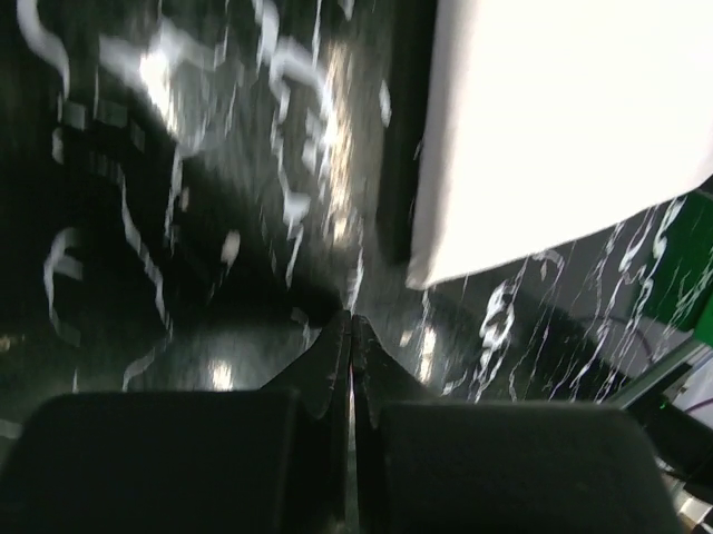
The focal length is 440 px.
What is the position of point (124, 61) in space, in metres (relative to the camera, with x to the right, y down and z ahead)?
(-0.046, -0.041, 0.085)

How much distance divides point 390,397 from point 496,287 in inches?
5.40

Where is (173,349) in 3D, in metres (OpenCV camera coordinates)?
(-0.052, 0.022, 0.120)

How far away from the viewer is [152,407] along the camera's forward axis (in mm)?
33

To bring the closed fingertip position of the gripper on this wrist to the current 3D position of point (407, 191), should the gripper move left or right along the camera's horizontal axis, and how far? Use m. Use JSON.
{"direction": "right", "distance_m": 0.018}

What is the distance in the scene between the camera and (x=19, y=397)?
102 millimetres

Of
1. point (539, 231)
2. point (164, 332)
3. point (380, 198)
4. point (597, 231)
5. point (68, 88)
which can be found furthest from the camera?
point (597, 231)

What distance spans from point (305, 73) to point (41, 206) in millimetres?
66

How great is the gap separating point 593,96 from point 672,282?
26.6cm

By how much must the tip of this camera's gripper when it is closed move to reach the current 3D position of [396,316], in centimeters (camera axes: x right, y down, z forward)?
(1.7, -0.2, 2.1)

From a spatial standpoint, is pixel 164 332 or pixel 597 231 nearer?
pixel 164 332

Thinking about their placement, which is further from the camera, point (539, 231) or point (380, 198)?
point (539, 231)

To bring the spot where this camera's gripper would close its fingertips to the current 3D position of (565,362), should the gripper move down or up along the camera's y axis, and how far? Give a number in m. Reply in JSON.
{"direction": "down", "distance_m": 0.044}

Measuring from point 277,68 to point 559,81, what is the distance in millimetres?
106

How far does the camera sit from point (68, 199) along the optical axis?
90 millimetres

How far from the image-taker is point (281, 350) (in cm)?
14.4

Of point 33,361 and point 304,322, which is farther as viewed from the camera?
point 304,322

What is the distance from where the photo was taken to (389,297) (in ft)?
0.534

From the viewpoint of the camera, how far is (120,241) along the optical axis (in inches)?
3.93

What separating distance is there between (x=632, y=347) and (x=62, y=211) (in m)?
0.427

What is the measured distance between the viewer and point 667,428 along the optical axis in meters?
0.467

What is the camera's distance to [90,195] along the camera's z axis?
3.62 inches

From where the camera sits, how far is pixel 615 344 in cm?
34.7

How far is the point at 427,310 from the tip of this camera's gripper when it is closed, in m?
0.043

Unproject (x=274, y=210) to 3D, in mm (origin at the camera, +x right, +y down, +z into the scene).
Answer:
(-23, -17, 119)

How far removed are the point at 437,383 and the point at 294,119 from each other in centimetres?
14.9

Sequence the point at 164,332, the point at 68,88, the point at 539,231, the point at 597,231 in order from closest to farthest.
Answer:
the point at 68,88, the point at 164,332, the point at 539,231, the point at 597,231
